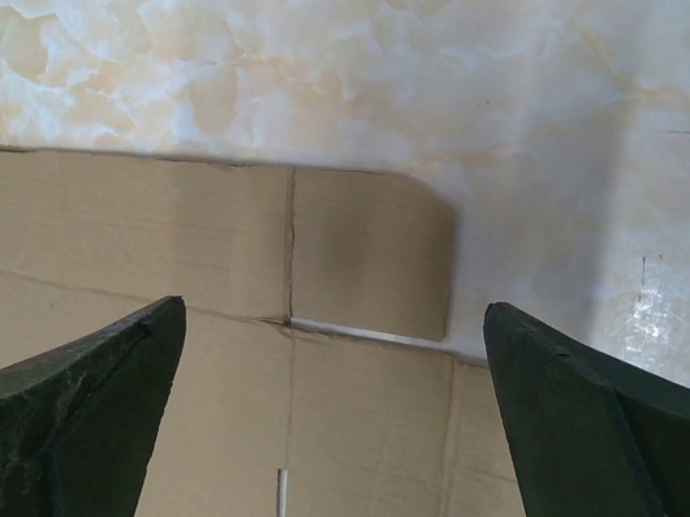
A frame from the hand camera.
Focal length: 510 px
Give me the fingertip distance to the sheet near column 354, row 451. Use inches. 2.9 in
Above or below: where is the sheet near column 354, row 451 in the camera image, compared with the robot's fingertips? below
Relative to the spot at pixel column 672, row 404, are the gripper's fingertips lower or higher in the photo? higher
